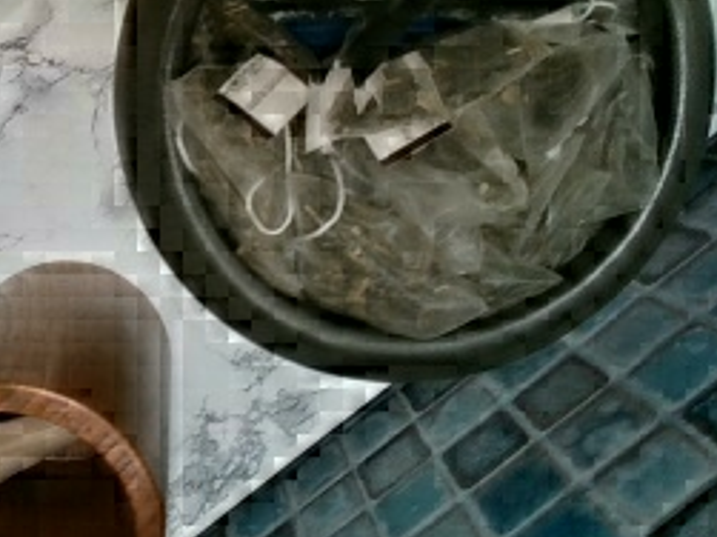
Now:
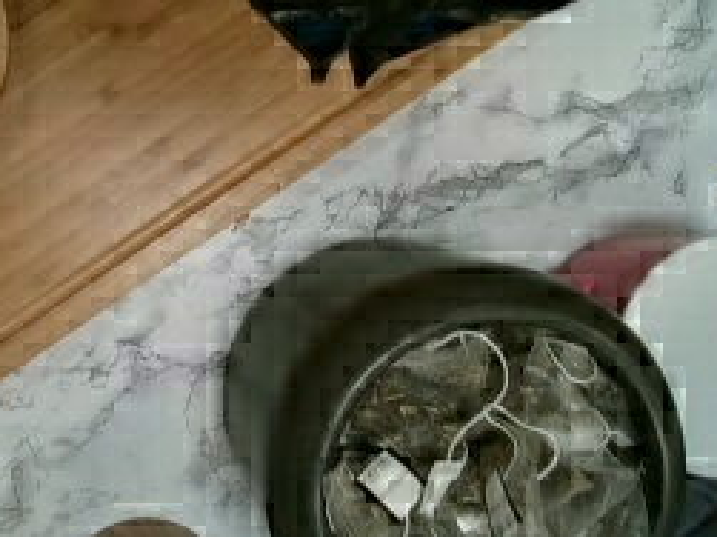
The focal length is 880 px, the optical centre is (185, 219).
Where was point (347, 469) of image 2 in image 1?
[204, 83]
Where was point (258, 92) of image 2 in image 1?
out of view
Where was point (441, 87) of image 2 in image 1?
out of view
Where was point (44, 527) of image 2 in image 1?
out of view
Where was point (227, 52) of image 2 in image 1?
out of view
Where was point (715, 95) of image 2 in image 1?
out of view
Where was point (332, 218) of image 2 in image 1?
out of view
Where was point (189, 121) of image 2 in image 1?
out of view
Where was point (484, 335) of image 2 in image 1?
out of view
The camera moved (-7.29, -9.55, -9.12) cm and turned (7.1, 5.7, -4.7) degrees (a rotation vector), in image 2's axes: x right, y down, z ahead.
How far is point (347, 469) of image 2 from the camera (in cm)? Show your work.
Match in image 1: (204, 83)
Lens distortion: small
Corrected for the turn = (204, 83) rotated by (-7.1, -5.7, 4.7) degrees = (123, 191)
Parallax in y = 191 - 469 = -278 px
Pixels from centre = 191 - 219 = -28 px
Depth = (focal length * move down - pixels from centre * move ahead) / parallax = (880 * (-9.55) - (-28) * (-9.12)) / (-278) = (-8404 - 255.36) / (-278) = -8659.36 / (-278) = 31.1 cm
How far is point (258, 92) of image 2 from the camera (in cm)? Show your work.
Match in image 1: out of view, so can't triangulate
Estimated depth ≈ 43.1 cm
